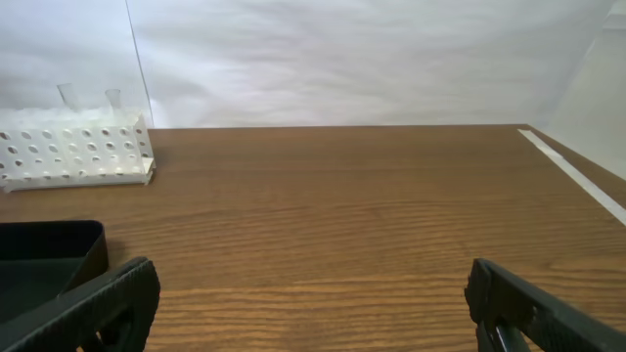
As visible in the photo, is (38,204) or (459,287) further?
(38,204)

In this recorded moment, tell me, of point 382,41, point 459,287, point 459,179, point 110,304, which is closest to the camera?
point 110,304

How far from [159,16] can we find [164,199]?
0.996 ft

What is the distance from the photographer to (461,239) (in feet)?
1.217

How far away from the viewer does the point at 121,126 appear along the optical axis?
39.3cm

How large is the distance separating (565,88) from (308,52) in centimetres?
53.7

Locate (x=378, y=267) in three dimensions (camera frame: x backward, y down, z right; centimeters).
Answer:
(-32.9, 9.1, 6.7)

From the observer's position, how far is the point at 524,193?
460mm

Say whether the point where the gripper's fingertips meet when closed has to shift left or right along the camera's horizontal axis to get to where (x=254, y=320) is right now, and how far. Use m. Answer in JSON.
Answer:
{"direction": "left", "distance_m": 0.051}

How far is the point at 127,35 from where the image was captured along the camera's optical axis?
51.2 centimetres

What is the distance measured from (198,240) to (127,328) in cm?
28.1

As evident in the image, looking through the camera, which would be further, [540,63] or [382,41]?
[540,63]

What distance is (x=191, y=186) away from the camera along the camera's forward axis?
1.450ft

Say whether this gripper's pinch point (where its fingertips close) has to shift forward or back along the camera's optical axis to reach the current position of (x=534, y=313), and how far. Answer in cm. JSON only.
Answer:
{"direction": "back", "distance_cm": 3.1}

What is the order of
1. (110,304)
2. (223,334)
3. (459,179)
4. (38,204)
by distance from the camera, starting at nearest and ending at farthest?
(110,304) → (223,334) → (38,204) → (459,179)

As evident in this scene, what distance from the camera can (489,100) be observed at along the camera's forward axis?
64.8 centimetres

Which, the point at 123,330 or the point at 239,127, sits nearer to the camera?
the point at 123,330

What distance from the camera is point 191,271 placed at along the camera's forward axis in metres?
0.315

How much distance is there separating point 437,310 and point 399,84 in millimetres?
442

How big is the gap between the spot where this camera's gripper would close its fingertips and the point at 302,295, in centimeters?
21.4

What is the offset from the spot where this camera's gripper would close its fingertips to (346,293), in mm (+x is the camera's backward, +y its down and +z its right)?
(-202, 79, 31)

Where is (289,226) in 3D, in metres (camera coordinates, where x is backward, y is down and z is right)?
(-0.380, 0.056, -0.029)

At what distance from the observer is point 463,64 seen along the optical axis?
59.9 cm

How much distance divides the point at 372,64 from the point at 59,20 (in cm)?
50.9

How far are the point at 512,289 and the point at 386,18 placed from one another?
1.834 feet

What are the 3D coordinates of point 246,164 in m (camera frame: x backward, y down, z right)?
(-0.497, -0.022, -0.103)

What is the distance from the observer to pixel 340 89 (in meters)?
0.603
